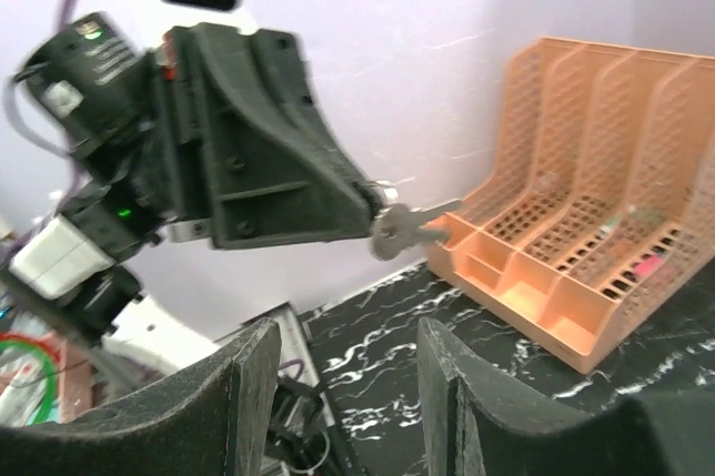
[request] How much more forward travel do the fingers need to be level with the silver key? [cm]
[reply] 4.4 cm more.
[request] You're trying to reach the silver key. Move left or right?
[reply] Right, I think.
